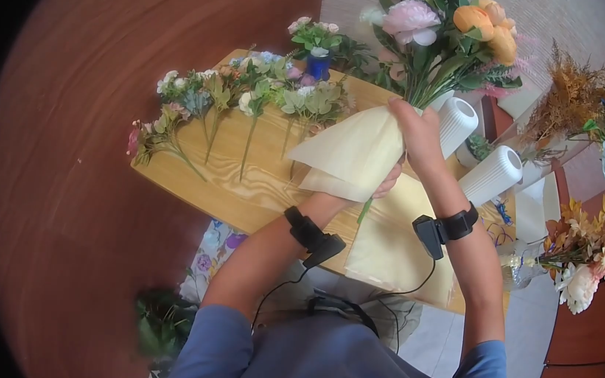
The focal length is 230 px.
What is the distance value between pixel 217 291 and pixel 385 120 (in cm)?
34.3

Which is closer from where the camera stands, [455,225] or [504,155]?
[455,225]

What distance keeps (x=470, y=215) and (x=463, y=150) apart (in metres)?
0.436

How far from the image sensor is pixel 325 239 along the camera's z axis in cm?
33.9

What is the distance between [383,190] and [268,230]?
0.603 ft

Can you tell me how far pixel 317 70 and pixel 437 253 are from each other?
622 mm

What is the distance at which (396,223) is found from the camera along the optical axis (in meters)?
0.465

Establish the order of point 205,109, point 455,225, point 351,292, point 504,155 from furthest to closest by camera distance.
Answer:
point 351,292
point 205,109
point 504,155
point 455,225

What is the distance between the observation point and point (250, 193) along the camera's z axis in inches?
19.99

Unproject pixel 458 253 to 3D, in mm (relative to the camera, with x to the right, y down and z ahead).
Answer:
(229, 94, 266)

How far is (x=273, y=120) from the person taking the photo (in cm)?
60.1

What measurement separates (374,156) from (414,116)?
80 millimetres

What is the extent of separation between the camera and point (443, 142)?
442mm

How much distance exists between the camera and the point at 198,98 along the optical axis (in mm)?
595

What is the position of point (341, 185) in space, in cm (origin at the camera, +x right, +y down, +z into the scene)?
(5.2, -0.4, 30.7)

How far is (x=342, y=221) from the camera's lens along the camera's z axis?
48.8cm

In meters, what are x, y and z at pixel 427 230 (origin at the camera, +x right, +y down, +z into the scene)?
(0.179, 0.058, 0.288)

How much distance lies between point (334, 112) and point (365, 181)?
1.120 ft

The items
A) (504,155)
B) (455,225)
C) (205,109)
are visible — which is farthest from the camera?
(205,109)

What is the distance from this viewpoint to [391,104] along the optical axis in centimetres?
28.7

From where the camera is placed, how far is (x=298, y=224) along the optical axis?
0.325 metres

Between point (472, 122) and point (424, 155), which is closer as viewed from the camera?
point (424, 155)
